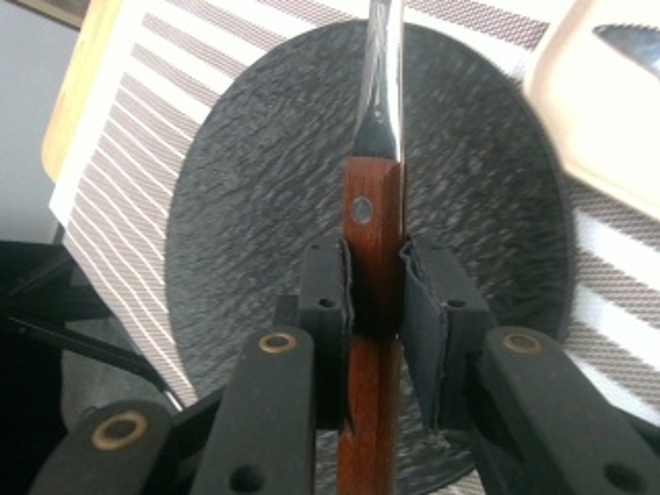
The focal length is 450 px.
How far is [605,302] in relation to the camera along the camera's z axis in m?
0.159

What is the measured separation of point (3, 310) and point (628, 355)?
1.343m

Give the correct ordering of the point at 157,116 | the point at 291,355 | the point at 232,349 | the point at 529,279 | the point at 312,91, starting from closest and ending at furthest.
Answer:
the point at 291,355 → the point at 529,279 → the point at 312,91 → the point at 232,349 → the point at 157,116

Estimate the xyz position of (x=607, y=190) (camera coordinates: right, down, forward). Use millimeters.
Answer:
(92, -19, 147)

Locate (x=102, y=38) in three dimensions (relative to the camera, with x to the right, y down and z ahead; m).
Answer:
(-0.190, -0.175, 0.370)

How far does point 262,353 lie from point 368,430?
42 millimetres

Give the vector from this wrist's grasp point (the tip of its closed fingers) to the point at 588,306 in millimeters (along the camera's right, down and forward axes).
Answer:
(84, 14, 48)

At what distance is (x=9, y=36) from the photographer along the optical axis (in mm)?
1078

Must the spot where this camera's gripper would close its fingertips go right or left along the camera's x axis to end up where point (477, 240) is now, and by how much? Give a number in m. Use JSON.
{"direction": "right", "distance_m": 0.047}

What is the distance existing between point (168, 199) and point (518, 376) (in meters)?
0.273

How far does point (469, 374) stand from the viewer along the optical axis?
0.072 metres

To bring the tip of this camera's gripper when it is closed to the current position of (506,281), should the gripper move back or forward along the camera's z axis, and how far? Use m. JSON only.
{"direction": "forward", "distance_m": 0.048}

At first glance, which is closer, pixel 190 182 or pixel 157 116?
pixel 190 182

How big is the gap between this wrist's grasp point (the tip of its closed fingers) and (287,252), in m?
0.117

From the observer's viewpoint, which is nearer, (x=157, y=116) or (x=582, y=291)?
(x=582, y=291)

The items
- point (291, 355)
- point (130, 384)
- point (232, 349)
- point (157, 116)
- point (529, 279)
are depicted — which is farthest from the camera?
point (130, 384)

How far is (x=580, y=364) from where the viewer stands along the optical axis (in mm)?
162

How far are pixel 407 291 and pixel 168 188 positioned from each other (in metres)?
0.243

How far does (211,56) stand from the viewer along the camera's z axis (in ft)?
0.914

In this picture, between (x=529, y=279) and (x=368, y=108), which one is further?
(x=529, y=279)

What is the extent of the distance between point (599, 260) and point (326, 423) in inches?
5.12

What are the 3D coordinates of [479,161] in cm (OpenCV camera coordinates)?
(5.6, -3.2, 16.8)

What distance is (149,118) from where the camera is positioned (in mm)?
311

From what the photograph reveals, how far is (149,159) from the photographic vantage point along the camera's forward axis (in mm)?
308

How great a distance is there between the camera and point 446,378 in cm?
7.3

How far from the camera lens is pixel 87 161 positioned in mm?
353

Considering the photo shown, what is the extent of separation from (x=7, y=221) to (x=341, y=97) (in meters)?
1.436
